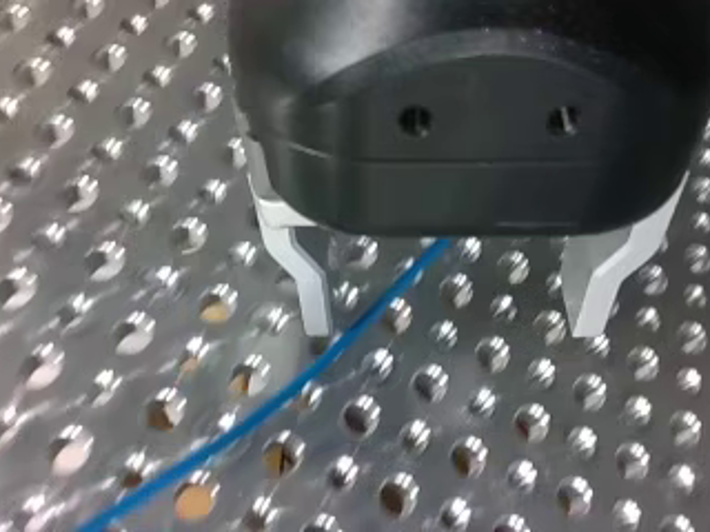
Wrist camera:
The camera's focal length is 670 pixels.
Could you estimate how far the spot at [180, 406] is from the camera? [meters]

0.155 m

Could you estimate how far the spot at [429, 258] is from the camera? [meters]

0.186 m

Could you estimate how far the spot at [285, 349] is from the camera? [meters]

0.166 m

